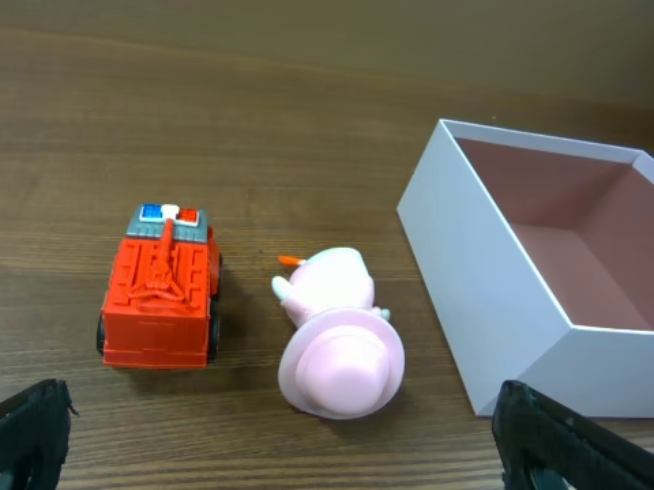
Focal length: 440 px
From the fingertips, how far forward (along the gripper axis) is the red toy fire truck @ (157,334)?
Answer:
94mm
What's the forward offset of the pink toy @ (342,362) from the fingertips along the tool axis?
Answer:
97mm
In image terms, is the pink toy @ (342,362) left of the end effector?
Answer:
No
In which lateral direction, left or right, does the red toy fire truck @ (157,334) sit relative to the gripper?
Answer:
Left
